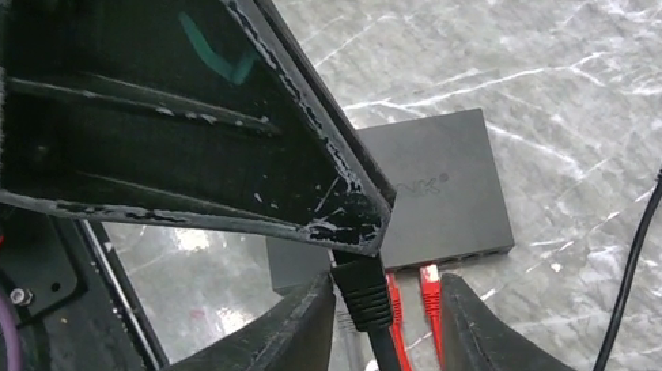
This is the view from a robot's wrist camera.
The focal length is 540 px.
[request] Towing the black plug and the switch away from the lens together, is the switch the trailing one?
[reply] No.
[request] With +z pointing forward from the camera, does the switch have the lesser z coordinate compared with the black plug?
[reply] No.
